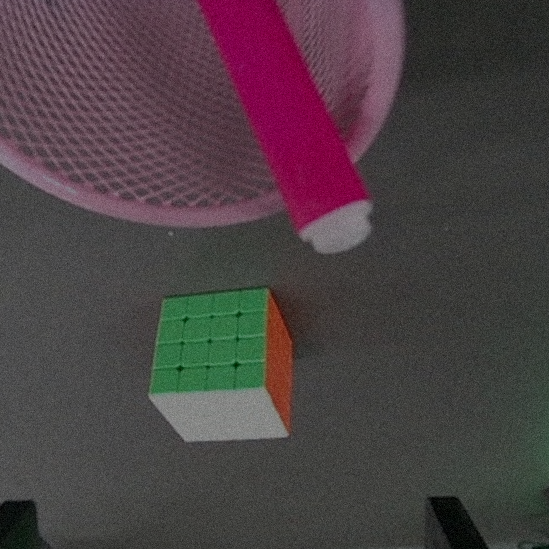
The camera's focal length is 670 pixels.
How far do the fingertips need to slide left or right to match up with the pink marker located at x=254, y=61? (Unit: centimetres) right 0.6 centimetres
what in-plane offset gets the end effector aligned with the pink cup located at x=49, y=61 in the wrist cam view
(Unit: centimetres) left 4.4 centimetres; up 11.7 centimetres
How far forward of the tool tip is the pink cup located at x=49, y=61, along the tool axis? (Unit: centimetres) ~0.5 centimetres
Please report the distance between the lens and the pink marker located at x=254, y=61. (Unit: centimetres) ~12.5 centimetres
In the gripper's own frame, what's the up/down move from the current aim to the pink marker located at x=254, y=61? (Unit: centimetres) up 10.9 centimetres
